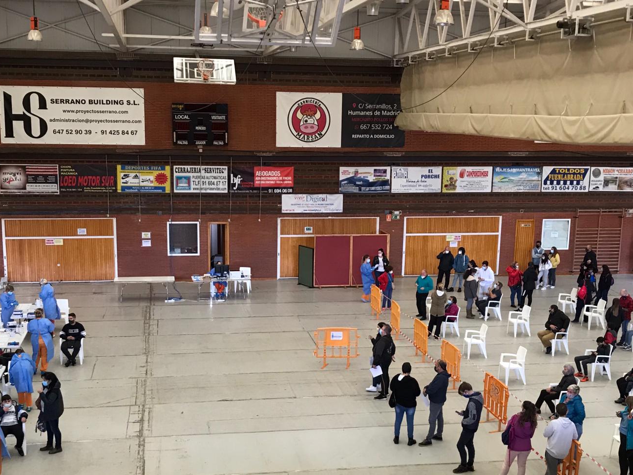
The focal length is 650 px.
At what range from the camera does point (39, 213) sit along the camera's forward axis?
2104 cm

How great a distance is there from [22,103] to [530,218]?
58.6ft

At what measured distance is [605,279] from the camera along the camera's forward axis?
19.5 meters

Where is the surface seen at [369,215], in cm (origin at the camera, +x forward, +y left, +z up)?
(2301, -185, 79)

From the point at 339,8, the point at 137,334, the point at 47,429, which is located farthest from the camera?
the point at 137,334

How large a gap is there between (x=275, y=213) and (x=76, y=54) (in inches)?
323

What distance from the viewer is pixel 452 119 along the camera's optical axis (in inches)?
662

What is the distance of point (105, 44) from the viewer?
801 inches

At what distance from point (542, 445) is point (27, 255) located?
56.0 ft

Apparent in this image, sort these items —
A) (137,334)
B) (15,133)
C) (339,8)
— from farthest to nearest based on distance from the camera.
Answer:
1. (15,133)
2. (137,334)
3. (339,8)

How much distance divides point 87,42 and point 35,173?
14.9ft

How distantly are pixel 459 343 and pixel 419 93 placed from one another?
312 inches

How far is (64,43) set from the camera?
66.8 ft

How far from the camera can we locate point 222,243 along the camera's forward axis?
74.7ft

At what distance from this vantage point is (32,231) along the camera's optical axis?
833 inches

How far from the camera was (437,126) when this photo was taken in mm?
17975

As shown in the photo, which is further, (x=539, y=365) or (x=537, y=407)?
(x=539, y=365)

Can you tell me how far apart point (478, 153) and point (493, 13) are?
9442 mm

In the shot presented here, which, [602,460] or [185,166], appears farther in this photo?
[185,166]

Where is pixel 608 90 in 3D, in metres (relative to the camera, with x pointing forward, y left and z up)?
(10.97, -4.87, 2.46)

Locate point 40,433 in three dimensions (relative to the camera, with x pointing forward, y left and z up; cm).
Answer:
(1090, 468, -333)

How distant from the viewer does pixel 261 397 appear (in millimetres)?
12803

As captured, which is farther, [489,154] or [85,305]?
[489,154]
